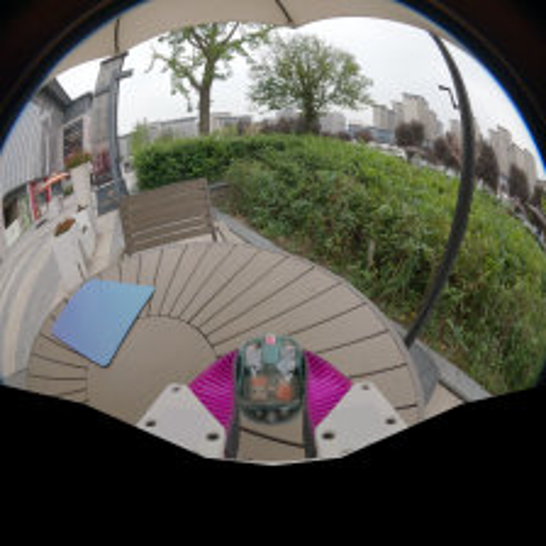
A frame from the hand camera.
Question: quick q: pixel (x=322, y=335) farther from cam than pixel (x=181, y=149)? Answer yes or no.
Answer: No.

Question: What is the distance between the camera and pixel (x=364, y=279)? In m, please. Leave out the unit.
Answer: 1.53

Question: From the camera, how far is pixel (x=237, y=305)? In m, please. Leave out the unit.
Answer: 0.37

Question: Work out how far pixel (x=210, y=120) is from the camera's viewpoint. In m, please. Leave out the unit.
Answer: 4.00

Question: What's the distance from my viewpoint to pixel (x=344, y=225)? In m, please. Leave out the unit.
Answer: 1.66

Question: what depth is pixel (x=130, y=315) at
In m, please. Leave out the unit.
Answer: 0.33

